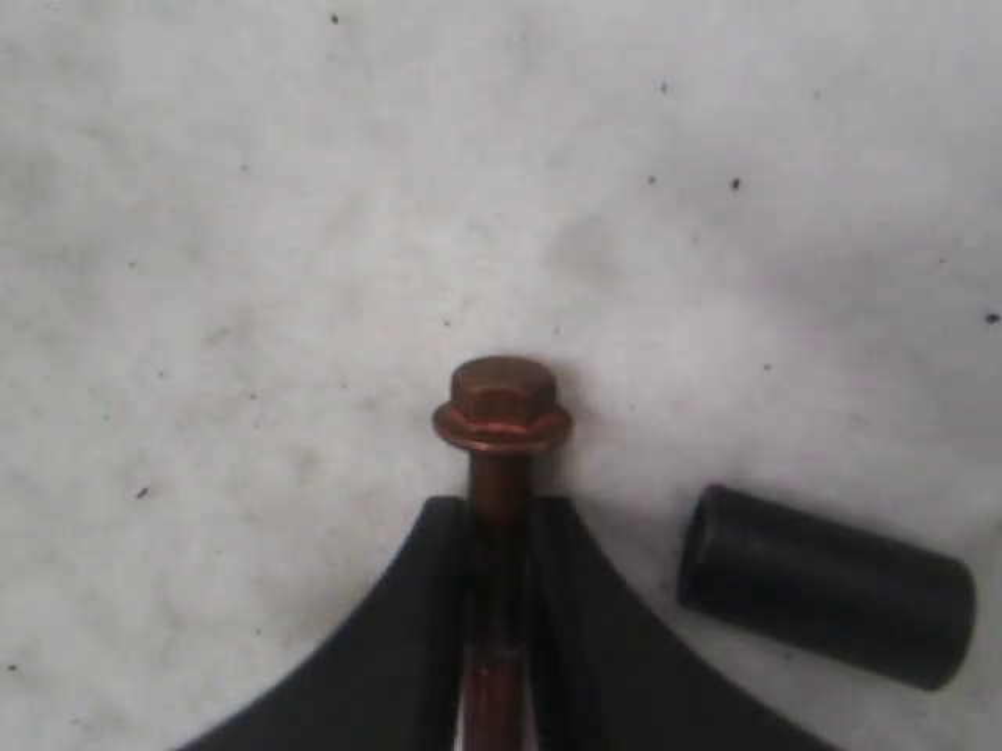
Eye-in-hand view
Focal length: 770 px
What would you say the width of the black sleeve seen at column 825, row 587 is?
0.017 m
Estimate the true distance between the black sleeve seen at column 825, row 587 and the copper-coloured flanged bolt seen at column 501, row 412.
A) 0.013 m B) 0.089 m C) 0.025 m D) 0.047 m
D
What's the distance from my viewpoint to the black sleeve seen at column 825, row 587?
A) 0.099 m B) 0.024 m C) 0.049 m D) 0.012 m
A
